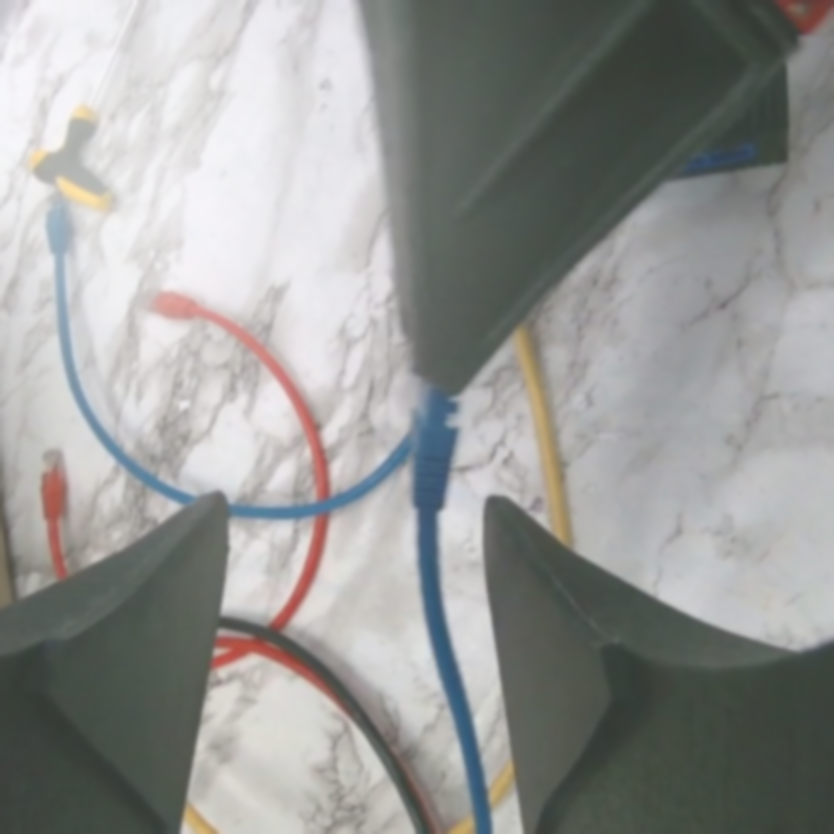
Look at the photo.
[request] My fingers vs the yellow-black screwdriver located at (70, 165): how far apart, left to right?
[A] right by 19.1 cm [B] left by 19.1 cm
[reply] B
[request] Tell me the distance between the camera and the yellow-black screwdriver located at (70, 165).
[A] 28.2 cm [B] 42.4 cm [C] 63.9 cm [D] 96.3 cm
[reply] B
